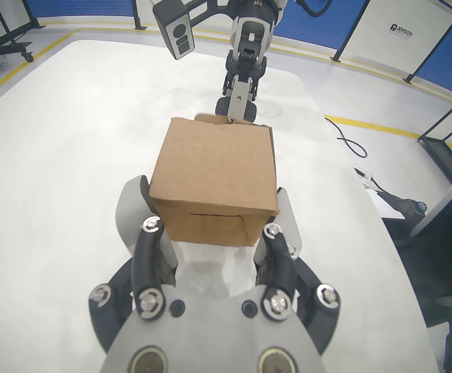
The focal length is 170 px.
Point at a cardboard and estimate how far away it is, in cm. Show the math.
Position in the image: (212, 190)
Opposite edges: (153, 174), (275, 185)
Apparent size = √((275 - 153)² + (185 - 174)²) = 122 px
Physical size ≈ 8.0 cm
Distance = focal length × physical size / apparent size = 170 × 8.0 / 122 = 11.1 cm
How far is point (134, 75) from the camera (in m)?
0.323
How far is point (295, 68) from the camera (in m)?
2.039
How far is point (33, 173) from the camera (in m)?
0.178
